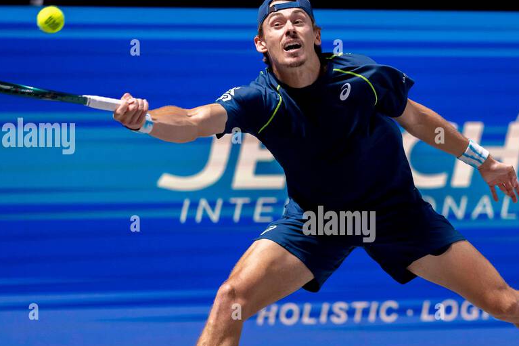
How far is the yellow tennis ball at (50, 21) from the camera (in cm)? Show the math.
Edge pixels: (36, 19), (64, 19)
Real size: about 11.0 cm
Apparent size = 64 - 36 = 28 px
Focal length: about 1280 px
Depth = focal length * real size / apparent size = 1280 * 11.0 / 28 = 502.9 cm
